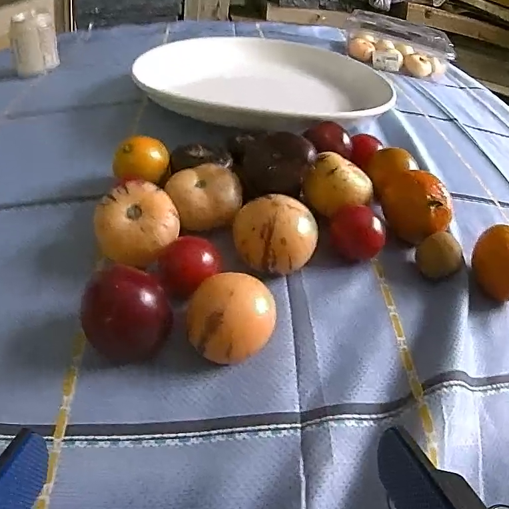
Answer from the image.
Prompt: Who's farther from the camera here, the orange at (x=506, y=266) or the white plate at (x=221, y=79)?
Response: The white plate is the more distant one.

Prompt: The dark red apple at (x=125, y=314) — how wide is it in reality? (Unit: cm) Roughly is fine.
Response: Just about 4 cm.

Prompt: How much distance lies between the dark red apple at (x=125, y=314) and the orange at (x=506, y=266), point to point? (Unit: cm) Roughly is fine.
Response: About 21 cm apart.

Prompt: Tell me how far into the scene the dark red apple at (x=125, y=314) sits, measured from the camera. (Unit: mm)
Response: I'd estimate 165 mm.

